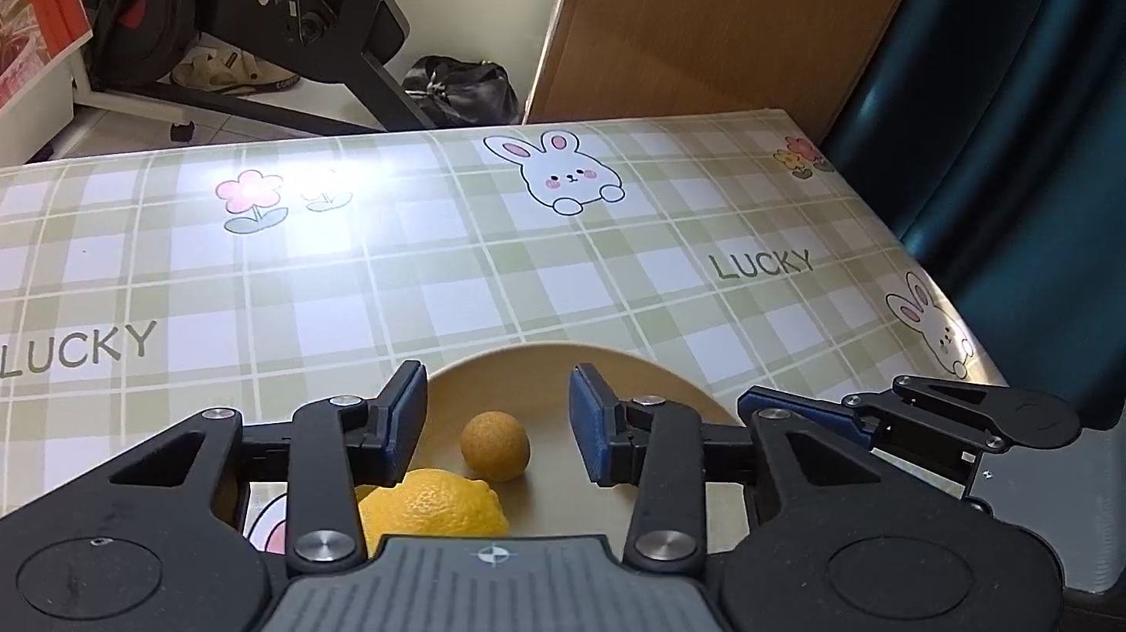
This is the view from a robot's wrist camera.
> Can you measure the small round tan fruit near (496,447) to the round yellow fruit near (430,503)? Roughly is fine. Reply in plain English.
Taking depth into account, the small round tan fruit near (496,447) and the round yellow fruit near (430,503) are 5 cm apart.
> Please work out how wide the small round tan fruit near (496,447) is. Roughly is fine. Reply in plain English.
A grasp on the small round tan fruit near (496,447) requires a jaw opening of about 3 cm.
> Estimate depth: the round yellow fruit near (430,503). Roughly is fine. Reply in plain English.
The camera's distance to the round yellow fruit near (430,503) comes out to 17 cm.
